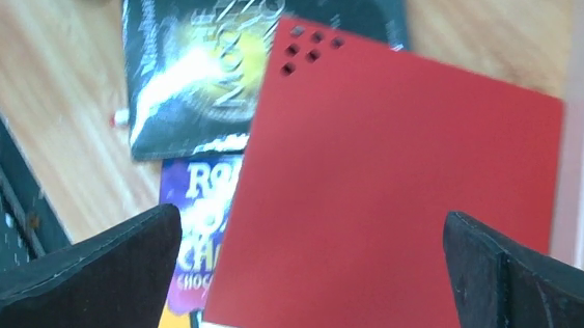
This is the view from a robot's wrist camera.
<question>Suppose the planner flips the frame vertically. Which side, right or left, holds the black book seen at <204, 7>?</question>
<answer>Left.</answer>
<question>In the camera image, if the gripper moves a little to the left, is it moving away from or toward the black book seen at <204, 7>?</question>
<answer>Toward.</answer>
